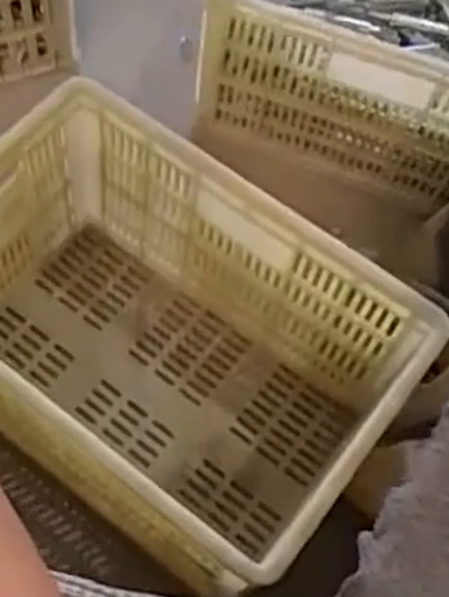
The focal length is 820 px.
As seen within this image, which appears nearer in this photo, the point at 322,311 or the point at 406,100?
the point at 322,311

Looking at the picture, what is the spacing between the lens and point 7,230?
899 millimetres

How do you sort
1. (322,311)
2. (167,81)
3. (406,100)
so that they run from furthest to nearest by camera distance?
(167,81), (406,100), (322,311)

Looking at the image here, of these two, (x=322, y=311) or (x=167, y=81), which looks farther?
(x=167, y=81)

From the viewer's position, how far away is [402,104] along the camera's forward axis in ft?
3.313

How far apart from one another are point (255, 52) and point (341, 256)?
34.0 centimetres

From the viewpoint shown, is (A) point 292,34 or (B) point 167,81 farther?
(B) point 167,81

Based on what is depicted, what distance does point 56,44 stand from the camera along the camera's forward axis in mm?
1105

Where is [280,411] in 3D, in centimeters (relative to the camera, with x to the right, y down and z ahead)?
(6.6, 13.7, 99.0)

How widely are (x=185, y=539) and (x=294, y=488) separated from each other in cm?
21.3

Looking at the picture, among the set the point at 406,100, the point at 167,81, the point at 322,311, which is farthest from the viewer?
the point at 167,81

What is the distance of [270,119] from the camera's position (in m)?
1.107

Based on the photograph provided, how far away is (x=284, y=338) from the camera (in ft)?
3.333

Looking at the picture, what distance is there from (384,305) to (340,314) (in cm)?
7.7

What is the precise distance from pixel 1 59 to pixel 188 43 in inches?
10.25

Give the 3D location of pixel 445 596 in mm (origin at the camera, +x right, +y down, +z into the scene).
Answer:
(96, 130, 360)

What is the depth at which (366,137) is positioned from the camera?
42.52 inches

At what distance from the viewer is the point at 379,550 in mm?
368

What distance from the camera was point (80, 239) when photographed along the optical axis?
41.93 inches

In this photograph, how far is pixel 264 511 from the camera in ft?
3.075

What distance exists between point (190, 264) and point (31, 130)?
0.903 ft

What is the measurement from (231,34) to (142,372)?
0.417 m

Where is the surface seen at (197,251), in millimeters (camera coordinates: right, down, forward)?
(-34, -55, 983)
